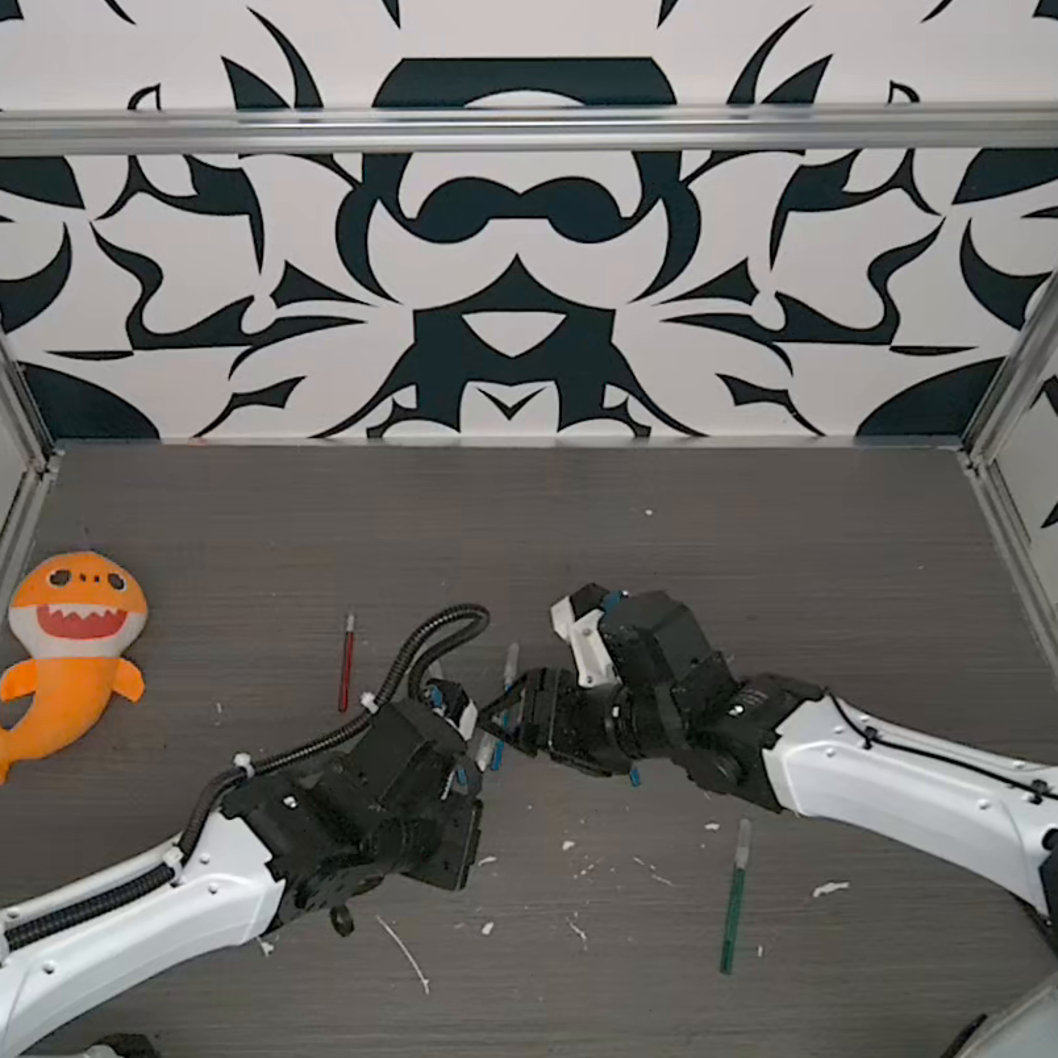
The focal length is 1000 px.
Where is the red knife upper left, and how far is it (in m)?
(344, 683), 1.012 m
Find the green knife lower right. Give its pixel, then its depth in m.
(738, 874), 0.894 m
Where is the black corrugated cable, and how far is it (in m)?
(171, 865), 0.520 m
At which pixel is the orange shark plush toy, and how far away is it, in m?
(75, 616), 0.966 m
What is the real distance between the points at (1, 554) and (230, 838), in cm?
75.9
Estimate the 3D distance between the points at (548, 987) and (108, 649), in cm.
52.0
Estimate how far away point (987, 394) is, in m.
1.219
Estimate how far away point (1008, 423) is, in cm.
121.3
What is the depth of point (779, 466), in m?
1.244
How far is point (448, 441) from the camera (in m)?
1.273
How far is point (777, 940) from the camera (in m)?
0.862
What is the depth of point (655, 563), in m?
1.125
